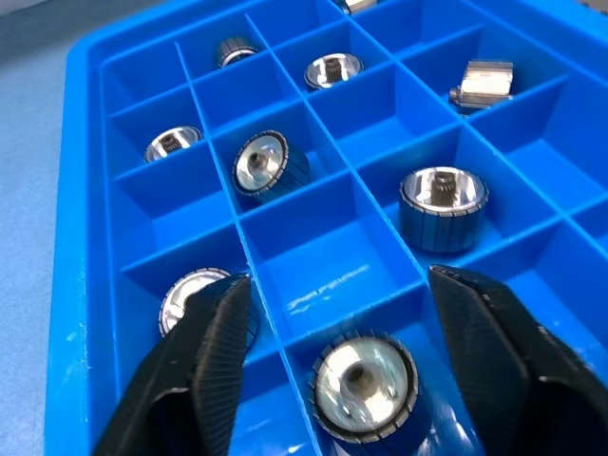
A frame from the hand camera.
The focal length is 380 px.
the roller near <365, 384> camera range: 114 millimetres
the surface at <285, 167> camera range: 177 millimetres
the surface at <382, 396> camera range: 111 millimetres
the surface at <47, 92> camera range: 341 millimetres
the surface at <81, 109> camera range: 192 millimetres
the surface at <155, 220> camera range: 205 millimetres
